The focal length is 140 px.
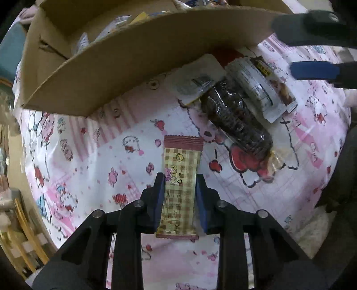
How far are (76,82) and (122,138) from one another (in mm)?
78

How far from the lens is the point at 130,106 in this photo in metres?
0.140

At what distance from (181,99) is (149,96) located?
0.036m

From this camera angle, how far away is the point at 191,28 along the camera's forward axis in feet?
0.237

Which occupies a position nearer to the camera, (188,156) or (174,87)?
(188,156)

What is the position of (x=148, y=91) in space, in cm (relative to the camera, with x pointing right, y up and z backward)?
(-3.4, 5.7, -14.2)

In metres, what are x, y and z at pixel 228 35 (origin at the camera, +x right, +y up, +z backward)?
(0.049, 0.107, -0.099)

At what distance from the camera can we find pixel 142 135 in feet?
0.448

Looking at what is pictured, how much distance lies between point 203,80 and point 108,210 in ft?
0.567

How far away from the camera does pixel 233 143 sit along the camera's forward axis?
0.423 feet

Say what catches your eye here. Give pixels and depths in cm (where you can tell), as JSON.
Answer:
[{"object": "white wrapped bar", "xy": [256, 87], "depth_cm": 11.5}, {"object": "dark clear-wrapped packet", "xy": [234, 118]}, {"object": "pink patterned cloth", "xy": [89, 156], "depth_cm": 13.2}, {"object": "cardboard box", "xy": [125, 60]}, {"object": "flat white packet", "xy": [196, 78], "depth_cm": 13.5}]

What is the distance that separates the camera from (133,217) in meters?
0.066

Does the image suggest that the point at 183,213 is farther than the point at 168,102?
No

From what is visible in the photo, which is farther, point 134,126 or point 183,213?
point 134,126

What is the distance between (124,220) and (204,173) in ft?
0.275

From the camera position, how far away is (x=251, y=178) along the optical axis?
0.407 feet

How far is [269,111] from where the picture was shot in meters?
0.120

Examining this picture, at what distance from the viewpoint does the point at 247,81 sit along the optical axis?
117mm
